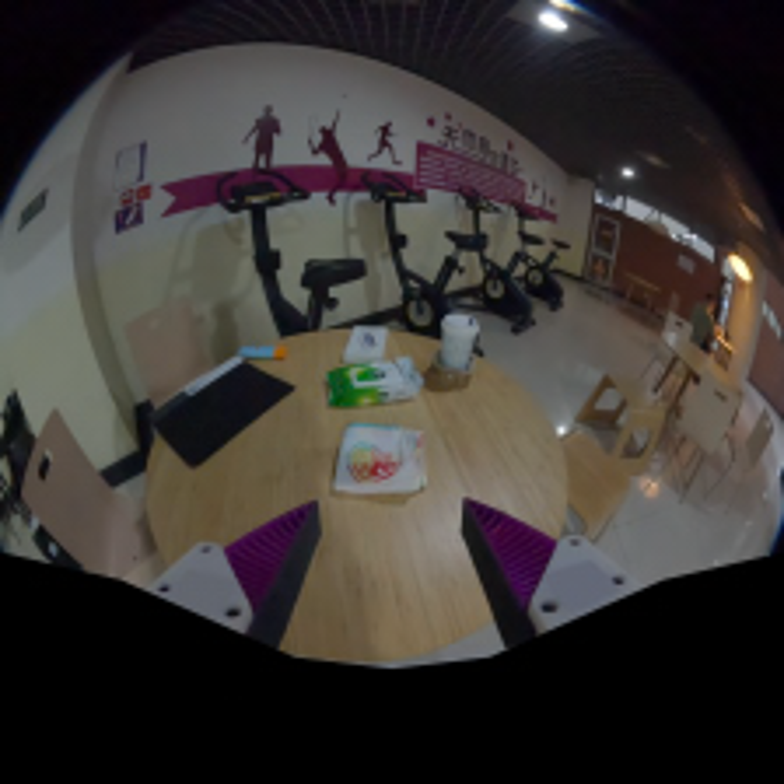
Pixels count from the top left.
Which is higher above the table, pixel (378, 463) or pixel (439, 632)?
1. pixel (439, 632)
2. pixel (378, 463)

2. pixel (378, 463)

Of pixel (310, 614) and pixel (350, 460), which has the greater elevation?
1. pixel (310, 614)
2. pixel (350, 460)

2. pixel (350, 460)

